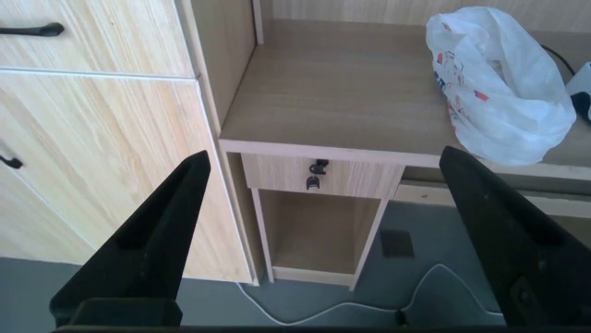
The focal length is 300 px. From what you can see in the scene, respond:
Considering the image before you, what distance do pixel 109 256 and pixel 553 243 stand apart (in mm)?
118

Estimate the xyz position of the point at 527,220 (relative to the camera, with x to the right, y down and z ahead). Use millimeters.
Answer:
(68, 14, 88)

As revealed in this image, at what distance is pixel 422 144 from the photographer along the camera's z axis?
1.643 ft

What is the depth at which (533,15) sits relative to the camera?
742 millimetres

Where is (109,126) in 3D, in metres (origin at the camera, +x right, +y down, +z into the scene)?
(-0.316, -0.080, 0.505)

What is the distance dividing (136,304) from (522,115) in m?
0.496

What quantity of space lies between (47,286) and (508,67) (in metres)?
1.530

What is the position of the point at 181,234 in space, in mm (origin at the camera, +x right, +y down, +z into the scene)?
(-39, 21, 103)

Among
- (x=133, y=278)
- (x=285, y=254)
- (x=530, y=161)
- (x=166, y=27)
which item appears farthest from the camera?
(x=285, y=254)

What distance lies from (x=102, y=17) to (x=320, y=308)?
38.93 inches

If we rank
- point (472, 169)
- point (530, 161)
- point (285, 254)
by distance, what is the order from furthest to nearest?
point (285, 254) > point (530, 161) > point (472, 169)

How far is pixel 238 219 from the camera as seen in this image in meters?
0.716

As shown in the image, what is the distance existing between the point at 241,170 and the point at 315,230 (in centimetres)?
51.4

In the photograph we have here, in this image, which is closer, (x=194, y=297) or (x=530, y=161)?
(x=530, y=161)

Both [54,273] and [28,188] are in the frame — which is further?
[54,273]

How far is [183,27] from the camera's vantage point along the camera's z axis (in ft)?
1.207

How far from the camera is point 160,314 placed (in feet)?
0.216

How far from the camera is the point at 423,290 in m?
1.062

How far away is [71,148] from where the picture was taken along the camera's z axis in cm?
55.8

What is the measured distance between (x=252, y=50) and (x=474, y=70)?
1.481 ft

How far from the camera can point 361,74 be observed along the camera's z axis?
0.626 m

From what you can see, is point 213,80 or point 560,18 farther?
point 560,18

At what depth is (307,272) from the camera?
996 millimetres
